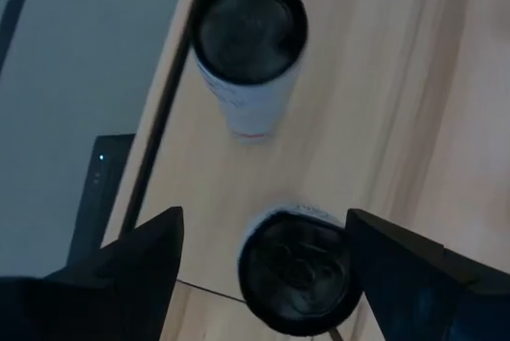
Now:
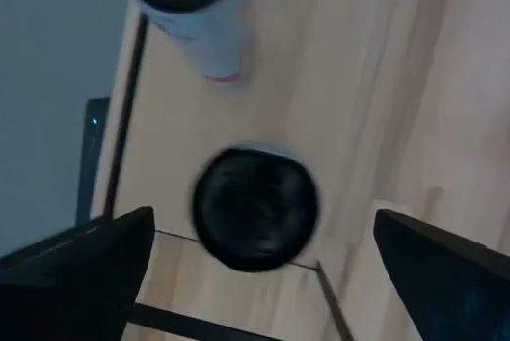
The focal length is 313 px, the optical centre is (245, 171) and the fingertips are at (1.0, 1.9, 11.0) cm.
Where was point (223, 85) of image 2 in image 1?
[247, 141]
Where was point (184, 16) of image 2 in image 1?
[245, 88]
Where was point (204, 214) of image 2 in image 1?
[249, 273]
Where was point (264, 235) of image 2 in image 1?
[309, 297]
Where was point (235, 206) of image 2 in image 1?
[282, 267]
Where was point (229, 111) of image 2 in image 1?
[252, 166]
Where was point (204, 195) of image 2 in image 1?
[252, 255]
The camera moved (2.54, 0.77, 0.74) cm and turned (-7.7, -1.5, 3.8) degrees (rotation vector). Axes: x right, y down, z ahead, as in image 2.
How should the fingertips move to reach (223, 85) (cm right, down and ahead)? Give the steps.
Same point in image 1: (247, 141)
Lens distortion: small
Without the rotation = (247, 141) rotated by (7.7, 1.5, -3.8) degrees = (252, 97)
Parallax in x = 252 - 223 = 29 px
Pixels from centre = 252 - 245 = 7 px
Depth = (focal length × move right - pixels from centre × move ahead) / parallax = (313 × 2.54 - 7 × 0.74) / 29 = (795.02 - 5.18) / 29 = 789.84 / 29 = 27.2 cm
Right of the camera = (x - centre x) × depth / focal length = (223 - 245) × 27.2 / 313 = -1.9 cm
Down from the camera = (y - centre y) × depth / focal length = (85 - 171) × 27.2 / 313 = -7.5 cm
Offset = (right, down, depth) - fingertips = (-1.9, -7.5, 27.2) - (1.0, 1.9, 11.0) = (-2.9, -9.4, 16.2) cm
Between the fingers? no
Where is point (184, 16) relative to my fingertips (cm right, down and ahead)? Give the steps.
Same point in image 1: (245, 88)
Lens distortion: small
Without the rotation = (245, 88) rotated by (7.7, 1.5, -3.8) degrees = (246, 41)
Parallax in x = 246 - 184 = 62 px
Pixels from centre = 246 - 245 = 1 px
Depth = (focal length × move right - pixels from centre × move ahead) / parallax = (313 × 2.54 - 1 × 0.74) / 62 = (795.02 - 0.74) / 62 = 794.28 / 62 = 12.8 cm
Right of the camera = (x - centre x) × depth / focal length = (184 - 245) × 12.8 / 313 = -2.5 cm
Down from the camera = (y - centre y) × depth / focal length = (16 - 171) × 12.8 / 313 = -6.3 cm
Offset = (right, down, depth) - fingertips = (-2.5, -6.3, 12.8) - (1.0, 1.9, 11.0) = (-3.5, -8.2, 1.8) cm
Between the fingers? no
